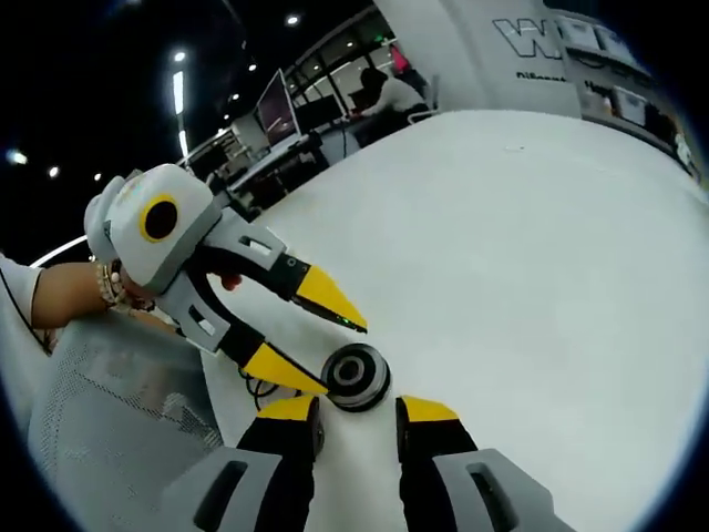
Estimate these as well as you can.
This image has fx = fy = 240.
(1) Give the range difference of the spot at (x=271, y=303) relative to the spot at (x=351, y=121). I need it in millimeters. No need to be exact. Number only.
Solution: -1570
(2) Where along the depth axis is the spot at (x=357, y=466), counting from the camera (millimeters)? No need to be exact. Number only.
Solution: 103
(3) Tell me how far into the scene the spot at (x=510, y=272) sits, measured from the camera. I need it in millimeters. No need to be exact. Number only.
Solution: 154
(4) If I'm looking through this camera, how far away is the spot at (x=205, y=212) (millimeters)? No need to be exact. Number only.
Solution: 120
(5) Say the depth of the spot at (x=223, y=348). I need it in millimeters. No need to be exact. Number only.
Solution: 116
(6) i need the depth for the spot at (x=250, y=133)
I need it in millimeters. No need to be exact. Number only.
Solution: 4136
